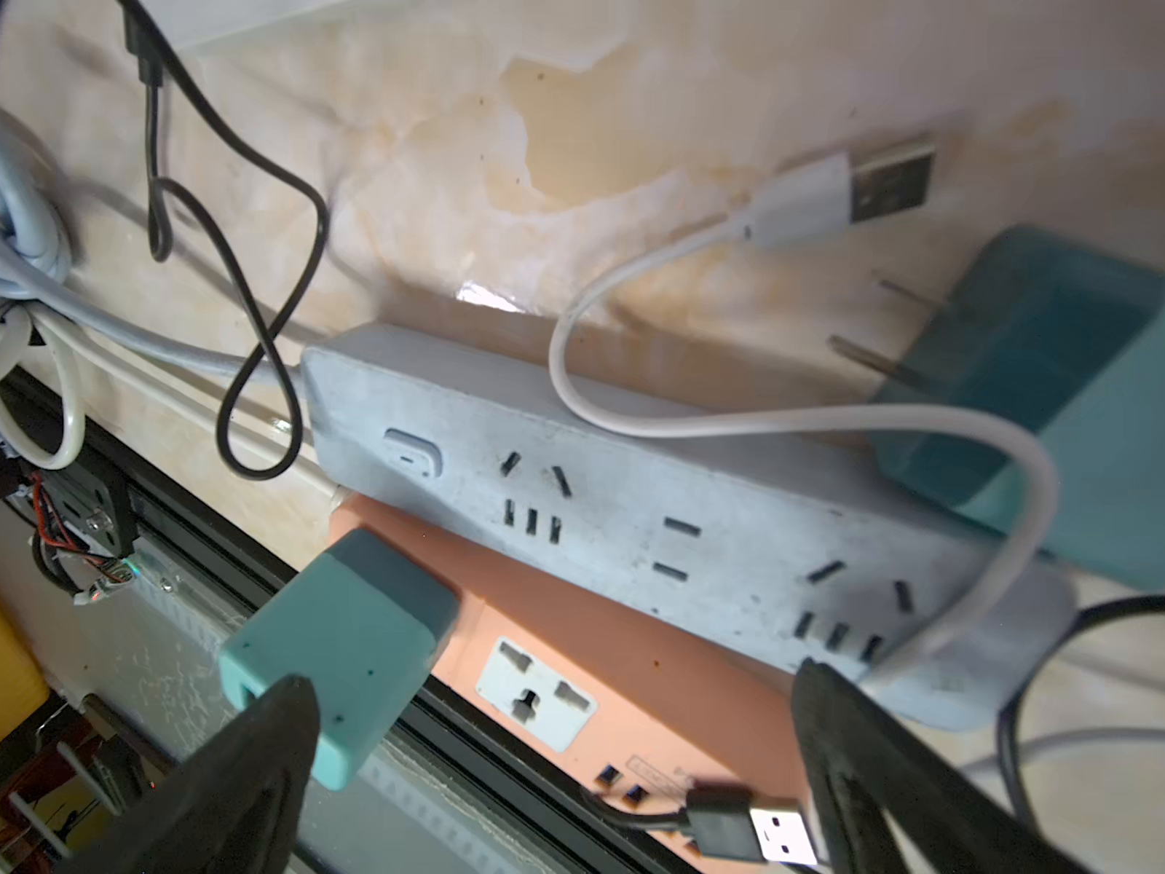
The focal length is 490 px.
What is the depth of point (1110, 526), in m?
0.078
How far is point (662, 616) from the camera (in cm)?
12.3
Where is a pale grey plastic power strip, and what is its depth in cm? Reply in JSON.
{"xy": [755, 538], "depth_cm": 10.4}
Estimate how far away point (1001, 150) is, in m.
0.085
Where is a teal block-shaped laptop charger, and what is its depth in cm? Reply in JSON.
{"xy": [352, 629], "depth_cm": 12.7}
